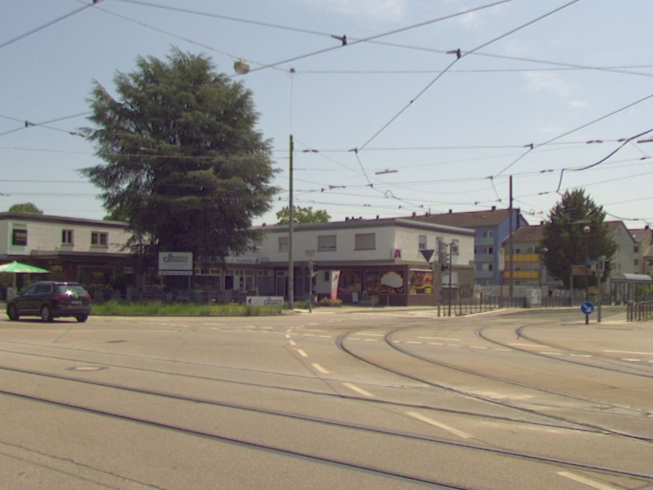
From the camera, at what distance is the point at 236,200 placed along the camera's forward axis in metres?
50.4

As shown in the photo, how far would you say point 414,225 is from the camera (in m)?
61.0

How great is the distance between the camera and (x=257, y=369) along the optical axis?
13.0 metres

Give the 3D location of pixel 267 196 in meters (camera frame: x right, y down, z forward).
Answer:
(-4.56, -3.56, 54.48)

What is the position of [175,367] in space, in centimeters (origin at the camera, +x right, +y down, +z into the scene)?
(-281, 220, 1307)

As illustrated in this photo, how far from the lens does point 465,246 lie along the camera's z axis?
6838 centimetres

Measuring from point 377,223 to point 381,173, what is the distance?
51.6 feet

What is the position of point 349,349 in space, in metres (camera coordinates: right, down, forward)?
(0.56, 2.59, 18.12)

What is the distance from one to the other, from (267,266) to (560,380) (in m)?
55.6

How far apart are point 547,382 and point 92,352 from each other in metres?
9.66

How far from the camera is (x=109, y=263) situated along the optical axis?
5720cm

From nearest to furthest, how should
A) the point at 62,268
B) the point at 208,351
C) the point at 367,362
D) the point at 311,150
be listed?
the point at 367,362
the point at 208,351
the point at 311,150
the point at 62,268

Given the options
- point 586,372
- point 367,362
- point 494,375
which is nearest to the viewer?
point 494,375

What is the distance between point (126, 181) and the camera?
51020 mm

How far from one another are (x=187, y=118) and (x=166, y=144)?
14.0 feet

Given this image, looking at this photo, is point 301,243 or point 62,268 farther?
point 301,243

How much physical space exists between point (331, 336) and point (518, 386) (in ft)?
41.4

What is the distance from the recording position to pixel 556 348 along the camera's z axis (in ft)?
66.1

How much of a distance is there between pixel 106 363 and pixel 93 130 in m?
40.7

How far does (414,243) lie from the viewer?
200 ft

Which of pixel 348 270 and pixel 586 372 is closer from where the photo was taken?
pixel 586 372

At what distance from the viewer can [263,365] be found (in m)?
13.5

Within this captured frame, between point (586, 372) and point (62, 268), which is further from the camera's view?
point (62, 268)
